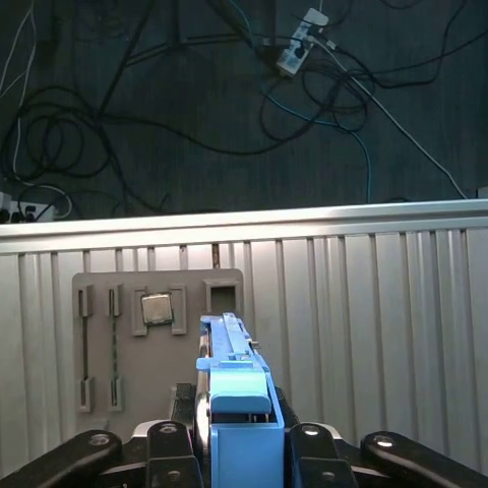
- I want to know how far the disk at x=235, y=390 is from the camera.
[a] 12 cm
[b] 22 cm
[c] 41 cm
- a
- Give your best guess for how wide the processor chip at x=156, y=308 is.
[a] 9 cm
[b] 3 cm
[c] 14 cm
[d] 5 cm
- b
